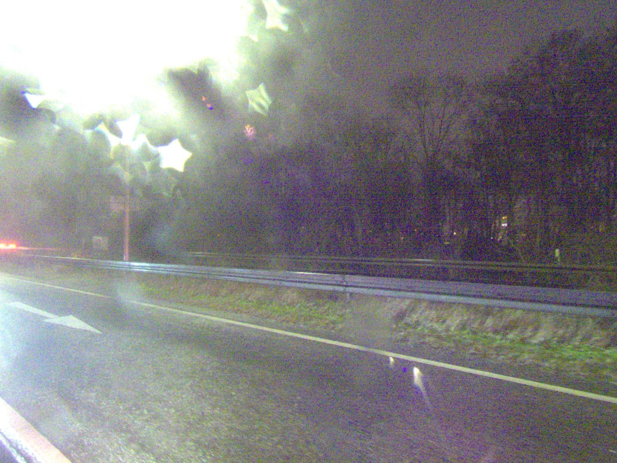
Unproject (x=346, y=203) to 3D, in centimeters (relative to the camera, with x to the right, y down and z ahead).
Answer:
(223, -157, 2353)

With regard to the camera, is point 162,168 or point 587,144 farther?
point 162,168

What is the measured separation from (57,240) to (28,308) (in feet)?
182

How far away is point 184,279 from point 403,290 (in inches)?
271

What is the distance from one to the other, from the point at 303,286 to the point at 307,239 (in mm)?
19658

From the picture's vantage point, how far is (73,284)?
41.8 feet

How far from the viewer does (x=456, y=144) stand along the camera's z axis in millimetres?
43820

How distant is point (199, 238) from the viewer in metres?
35.2

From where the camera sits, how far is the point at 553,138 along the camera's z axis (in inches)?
923

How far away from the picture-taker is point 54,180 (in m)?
63.9

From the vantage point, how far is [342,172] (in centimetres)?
2554

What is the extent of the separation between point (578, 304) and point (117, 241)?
4624 cm

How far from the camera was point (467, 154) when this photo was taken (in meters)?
54.1

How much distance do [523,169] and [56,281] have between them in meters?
24.3

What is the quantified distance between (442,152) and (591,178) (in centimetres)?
1862

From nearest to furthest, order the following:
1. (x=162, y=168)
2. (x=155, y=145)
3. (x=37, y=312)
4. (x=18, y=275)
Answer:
(x=37, y=312) < (x=18, y=275) < (x=155, y=145) < (x=162, y=168)

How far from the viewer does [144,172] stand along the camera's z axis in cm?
4942

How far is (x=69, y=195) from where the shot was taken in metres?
50.3

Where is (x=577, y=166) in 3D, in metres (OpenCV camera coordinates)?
(17.28, -4.08, 26.37)

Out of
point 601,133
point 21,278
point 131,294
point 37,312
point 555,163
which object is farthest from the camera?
point 555,163

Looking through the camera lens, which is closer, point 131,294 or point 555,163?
point 131,294

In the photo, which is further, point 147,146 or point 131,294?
point 147,146

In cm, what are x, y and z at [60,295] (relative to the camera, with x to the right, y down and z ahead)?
(-644, 160, 1040)
